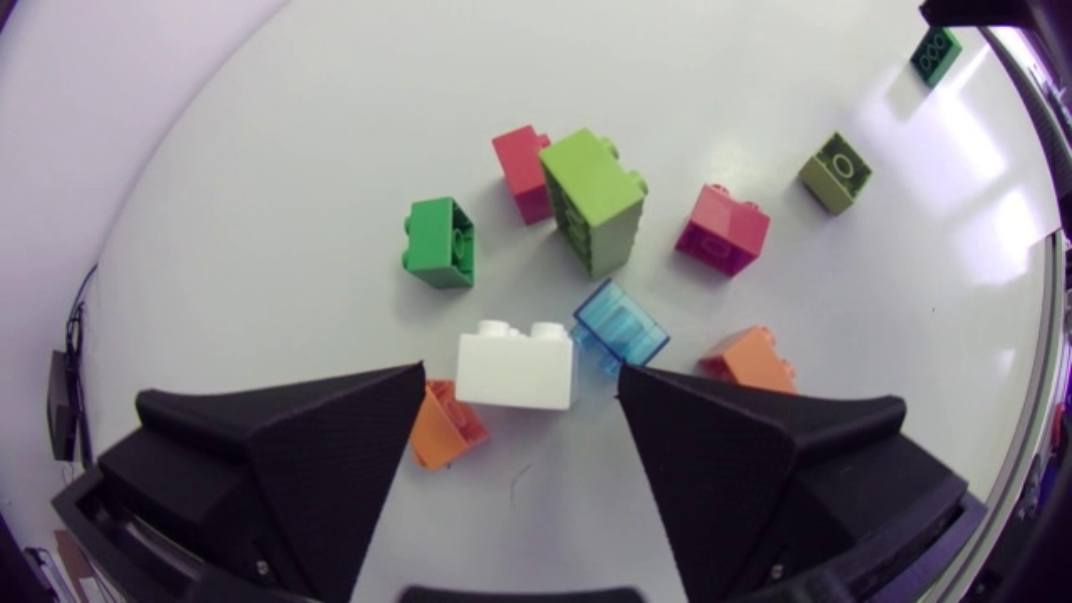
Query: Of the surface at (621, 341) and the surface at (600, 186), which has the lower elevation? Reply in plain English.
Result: It's the surface at (621, 341).
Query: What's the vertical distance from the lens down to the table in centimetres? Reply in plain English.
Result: The camera is at 16.3 cm.
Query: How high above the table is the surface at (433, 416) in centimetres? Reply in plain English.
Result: It's 3.1 cm up.
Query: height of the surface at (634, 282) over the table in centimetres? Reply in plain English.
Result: It's 0.0 cm up.
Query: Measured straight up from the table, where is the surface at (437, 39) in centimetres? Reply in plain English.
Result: It's 0.0 cm up.
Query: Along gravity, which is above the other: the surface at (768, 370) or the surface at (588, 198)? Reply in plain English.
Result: The surface at (588, 198) is higher.
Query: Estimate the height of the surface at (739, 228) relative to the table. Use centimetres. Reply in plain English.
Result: It's 3.1 cm up.
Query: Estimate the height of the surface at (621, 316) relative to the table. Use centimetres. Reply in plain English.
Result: Its height is 3.0 cm.
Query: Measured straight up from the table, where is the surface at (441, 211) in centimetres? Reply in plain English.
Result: Its height is 3.1 cm.
